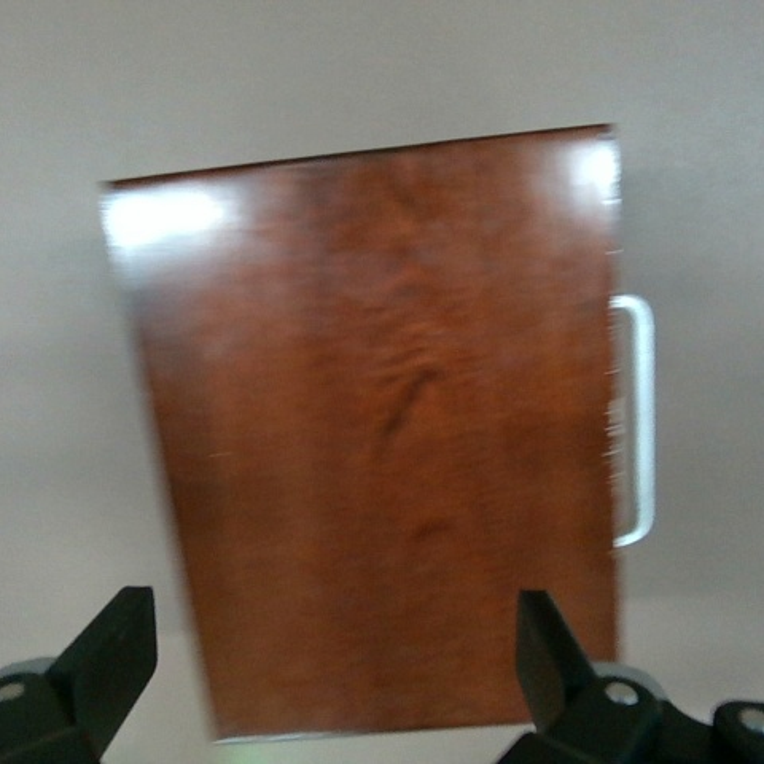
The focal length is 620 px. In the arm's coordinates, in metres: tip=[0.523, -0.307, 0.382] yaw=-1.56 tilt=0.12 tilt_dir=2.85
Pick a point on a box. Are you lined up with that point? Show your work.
Box: at (385, 430)
Where the gripper would land: (366, 436)
Offset right in the image ≈ 0.010 m
Offset up in the image ≈ 0.004 m
Image right, in the arm's axes = (cos(yaw), sin(yaw)) = (cos(-1.56), sin(-1.56)) = (0.011, -1.000)
Image up, in the arm's axes = (-sin(yaw), cos(yaw)) = (1.000, 0.011)
Move = offset right × image right + offset up × image up = 0.010 × (0.011, -1.000) + 0.004 × (1.000, 0.011) = (0.004, -0.010) m
Goal = tip + move = (0.523, -0.307) + (0.004, -0.010) = (0.527, -0.317) m
Distance to move = √(0.004² + (-0.010)²) = 0.011 m
Lined up (within 0.02 m)? 0.011 < 0.02, so yes
